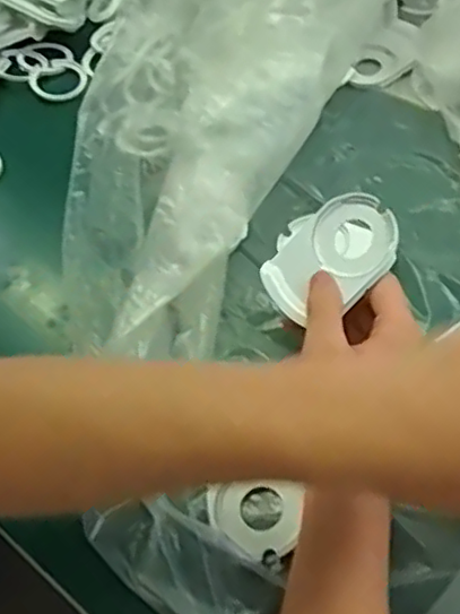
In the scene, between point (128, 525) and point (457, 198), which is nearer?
point (128, 525)

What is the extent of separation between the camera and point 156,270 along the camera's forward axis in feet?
1.522

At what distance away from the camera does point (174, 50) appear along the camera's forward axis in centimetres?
64.3

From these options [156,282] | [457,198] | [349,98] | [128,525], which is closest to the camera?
[128,525]

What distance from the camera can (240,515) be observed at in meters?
0.391

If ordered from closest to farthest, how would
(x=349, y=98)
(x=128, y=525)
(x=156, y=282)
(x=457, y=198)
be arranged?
(x=128, y=525) < (x=156, y=282) < (x=457, y=198) < (x=349, y=98)

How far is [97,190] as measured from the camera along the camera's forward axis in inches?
19.55

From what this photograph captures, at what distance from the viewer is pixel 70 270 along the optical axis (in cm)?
48.4

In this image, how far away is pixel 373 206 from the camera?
39.9 centimetres

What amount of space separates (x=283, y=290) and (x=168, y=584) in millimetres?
169

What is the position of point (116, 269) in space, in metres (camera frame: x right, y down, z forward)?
(-0.080, -0.027, 0.489)

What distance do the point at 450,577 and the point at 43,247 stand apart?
0.341 metres

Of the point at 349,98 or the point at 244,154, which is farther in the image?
the point at 349,98

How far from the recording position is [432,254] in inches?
18.85

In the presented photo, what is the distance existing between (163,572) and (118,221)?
0.833 ft

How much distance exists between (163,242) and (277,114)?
0.412 feet

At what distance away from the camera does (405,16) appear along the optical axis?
24.83 inches

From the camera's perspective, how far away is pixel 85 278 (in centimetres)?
48.3

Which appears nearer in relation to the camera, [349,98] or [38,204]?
[38,204]

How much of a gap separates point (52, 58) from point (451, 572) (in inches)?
22.14

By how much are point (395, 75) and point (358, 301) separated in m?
0.300

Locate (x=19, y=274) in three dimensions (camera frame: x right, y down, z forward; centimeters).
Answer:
(-15.2, -2.5, 50.1)

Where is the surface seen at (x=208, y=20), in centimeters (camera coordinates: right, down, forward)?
(-1.8, -23.9, 54.9)
